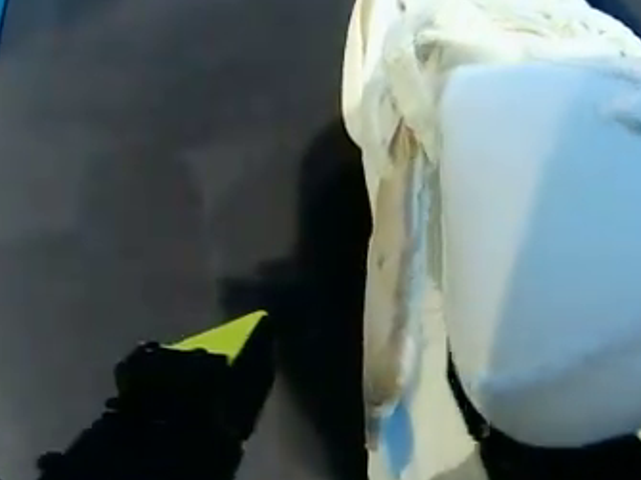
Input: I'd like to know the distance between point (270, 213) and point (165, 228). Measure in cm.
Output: 5.5
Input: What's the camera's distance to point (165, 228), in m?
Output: 0.190
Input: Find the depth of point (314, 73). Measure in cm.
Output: 17.8
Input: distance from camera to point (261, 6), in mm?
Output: 182
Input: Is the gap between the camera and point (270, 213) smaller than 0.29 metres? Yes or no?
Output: Yes.
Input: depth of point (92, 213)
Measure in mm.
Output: 196
